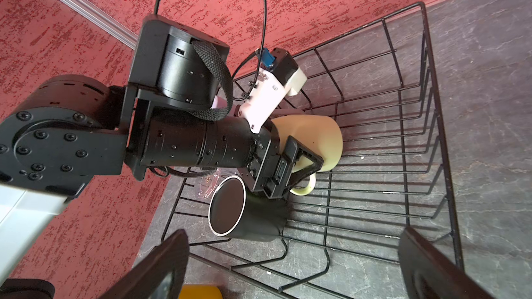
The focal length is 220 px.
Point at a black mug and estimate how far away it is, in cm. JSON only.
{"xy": [248, 216], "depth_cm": 29.5}
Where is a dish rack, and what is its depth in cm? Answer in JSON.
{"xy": [372, 81], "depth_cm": 41.2}
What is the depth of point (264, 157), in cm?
23.6
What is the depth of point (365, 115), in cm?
38.7
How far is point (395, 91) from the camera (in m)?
0.375
